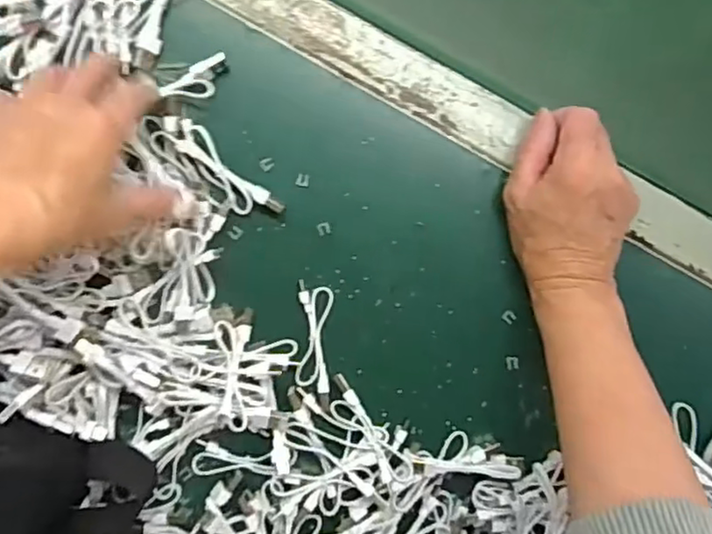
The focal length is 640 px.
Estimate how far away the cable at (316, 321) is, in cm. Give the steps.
Endpoints: (317, 287), (316, 395)
Actual size ~ 6.9 cm
Size in pixels = sqrt((317 - 316)**2 + (395 - 287)**2) = 108 px
Depth = focal length * actual size / size in pixels = 640 * 6.9 / 108 = 40.9 cm
